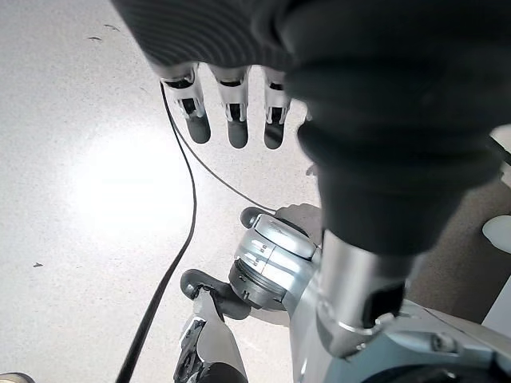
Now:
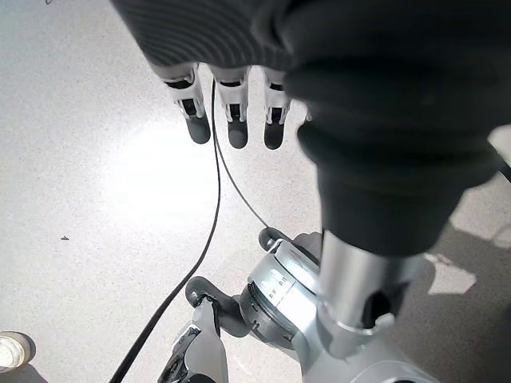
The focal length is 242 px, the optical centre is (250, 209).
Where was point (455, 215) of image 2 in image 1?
hidden
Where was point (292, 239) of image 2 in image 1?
[272, 213]
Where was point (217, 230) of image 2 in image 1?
[198, 221]
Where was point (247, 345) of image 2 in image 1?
[251, 323]
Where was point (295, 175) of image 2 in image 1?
[261, 150]
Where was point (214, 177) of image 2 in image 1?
[182, 169]
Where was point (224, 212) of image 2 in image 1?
[202, 202]
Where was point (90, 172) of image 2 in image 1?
[48, 190]
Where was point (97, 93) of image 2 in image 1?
[35, 105]
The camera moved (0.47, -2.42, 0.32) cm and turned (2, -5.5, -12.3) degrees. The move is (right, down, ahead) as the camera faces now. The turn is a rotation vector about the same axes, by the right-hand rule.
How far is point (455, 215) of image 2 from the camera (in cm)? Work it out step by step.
Match in image 1: hidden, so can't triangulate
Depth ~ 65.5 cm
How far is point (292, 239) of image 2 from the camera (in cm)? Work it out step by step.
Match in image 1: (272, 213)
Lens distortion: small
Corrected for the turn = (272, 213) rotated by (-2, 5.5, 12.3) degrees = (293, 229)
Shift in y = 229 - 239 = -10 px
Pixels from centre = 229 - 209 = 20 px
Depth = (focal length * move down - pixels from centre * move ahead) / shift = (242 * (-2.42) - 20 * 0.32) / (-10) = (-585.64 - 6.4) / (-10) = -592.04 / (-10) = 59.2 cm
